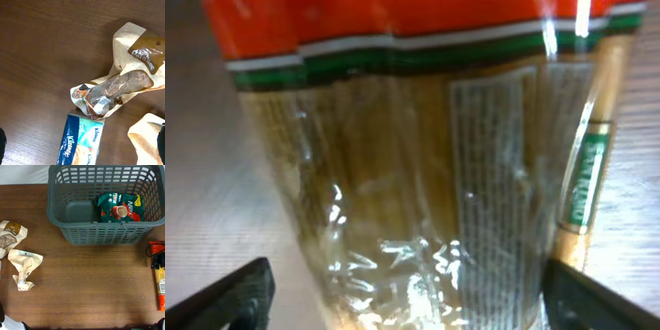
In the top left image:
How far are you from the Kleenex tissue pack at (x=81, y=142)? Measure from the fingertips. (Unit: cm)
About 20.6 cm straight-line.
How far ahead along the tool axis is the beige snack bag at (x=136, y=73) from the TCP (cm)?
Roughly 17.6 cm ahead of the tips.
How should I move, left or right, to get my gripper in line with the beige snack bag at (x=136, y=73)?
I'd say right.
